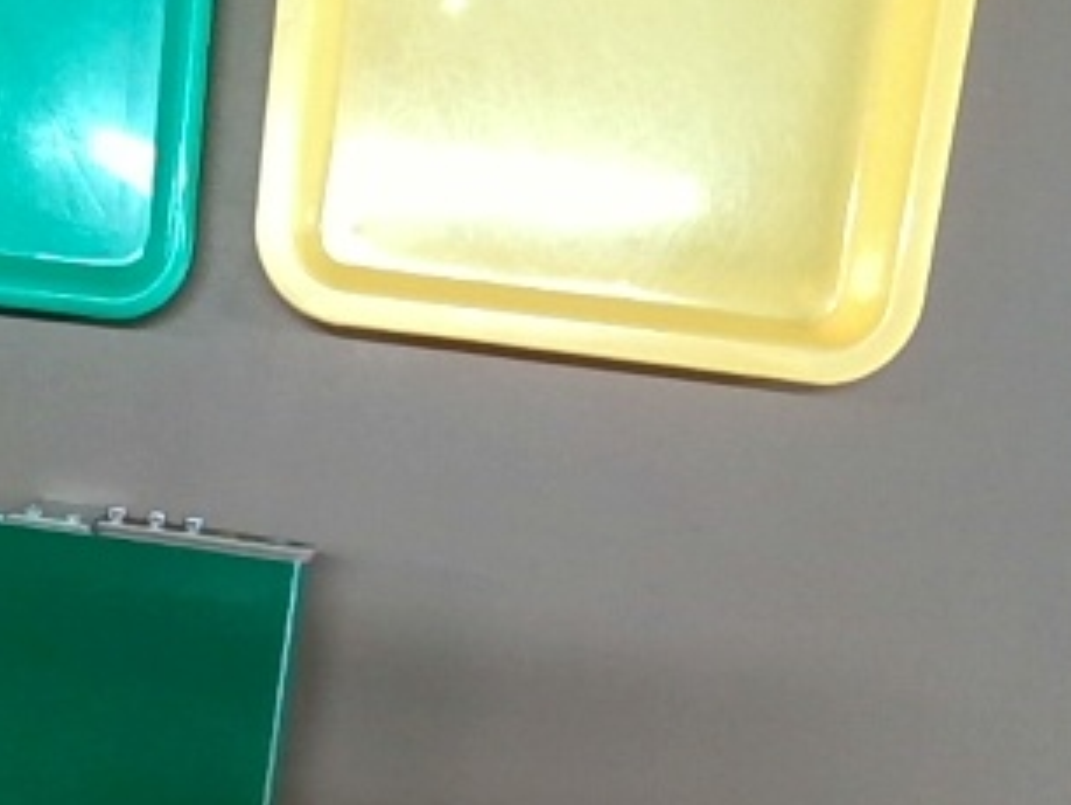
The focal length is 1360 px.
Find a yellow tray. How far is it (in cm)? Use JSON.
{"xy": [617, 61], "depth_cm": 54.0}
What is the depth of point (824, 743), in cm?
58.7
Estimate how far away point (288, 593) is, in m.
0.51
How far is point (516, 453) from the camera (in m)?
0.57
